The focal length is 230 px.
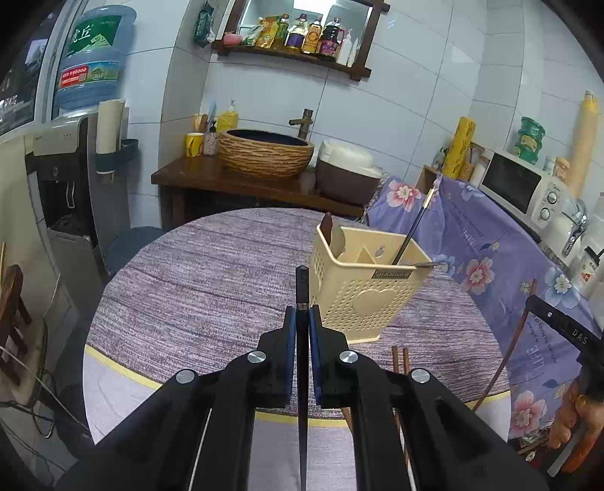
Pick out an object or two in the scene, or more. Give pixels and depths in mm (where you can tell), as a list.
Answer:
- cream utensil holder (362, 298): 252 mm
- black chopstick (302, 287): 116 mm
- water dispenser (68, 169)
- woven basin (264, 155): 717 mm

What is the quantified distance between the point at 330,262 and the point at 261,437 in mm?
205

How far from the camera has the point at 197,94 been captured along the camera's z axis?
834 millimetres

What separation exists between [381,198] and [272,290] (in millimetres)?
626

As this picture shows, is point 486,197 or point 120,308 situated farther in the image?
point 486,197

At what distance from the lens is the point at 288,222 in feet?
1.888

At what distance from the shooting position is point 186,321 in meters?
0.284

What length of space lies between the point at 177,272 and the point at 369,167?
65.9cm

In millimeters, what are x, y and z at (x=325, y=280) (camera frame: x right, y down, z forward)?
(24, 27, 232)

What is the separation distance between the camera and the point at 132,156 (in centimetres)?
59.9

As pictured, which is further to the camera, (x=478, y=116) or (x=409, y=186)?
(x=478, y=116)

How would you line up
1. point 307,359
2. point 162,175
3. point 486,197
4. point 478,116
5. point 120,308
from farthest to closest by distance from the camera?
point 478,116
point 486,197
point 162,175
point 120,308
point 307,359

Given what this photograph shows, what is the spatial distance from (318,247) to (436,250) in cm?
91.7

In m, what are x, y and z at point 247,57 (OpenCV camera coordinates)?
(-0.267, -0.952, 0.805)

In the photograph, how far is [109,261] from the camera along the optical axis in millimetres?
633

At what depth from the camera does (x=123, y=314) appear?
25.1cm

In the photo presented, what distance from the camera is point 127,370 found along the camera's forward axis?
19.5 centimetres

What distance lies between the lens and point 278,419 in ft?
0.694
